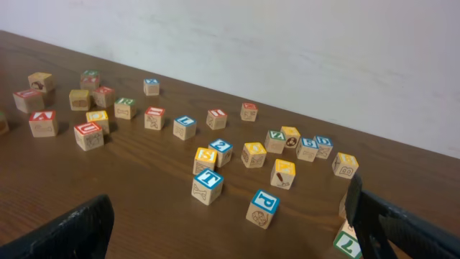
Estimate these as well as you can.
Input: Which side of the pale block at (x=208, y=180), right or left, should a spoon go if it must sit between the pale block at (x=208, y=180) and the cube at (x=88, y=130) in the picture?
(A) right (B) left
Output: (B)
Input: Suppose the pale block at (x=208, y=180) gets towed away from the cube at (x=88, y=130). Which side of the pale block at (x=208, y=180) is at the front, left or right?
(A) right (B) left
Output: (A)
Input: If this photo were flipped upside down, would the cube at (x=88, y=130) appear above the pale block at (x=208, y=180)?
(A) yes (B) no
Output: (B)
